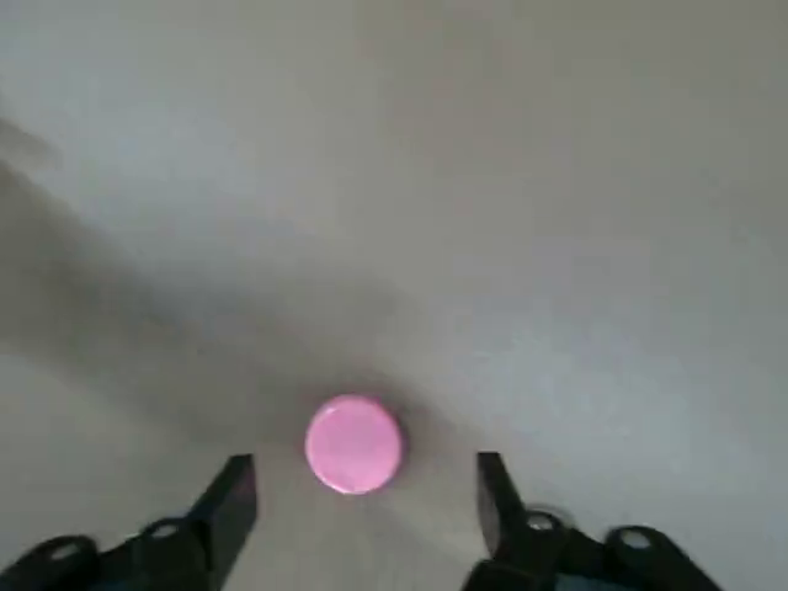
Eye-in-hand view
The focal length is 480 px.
* **the pink cap lateral offset from jaws:** Left by 0.9 centimeters
* **forward end effector travel left to the pink cap:** 4.9 centimeters
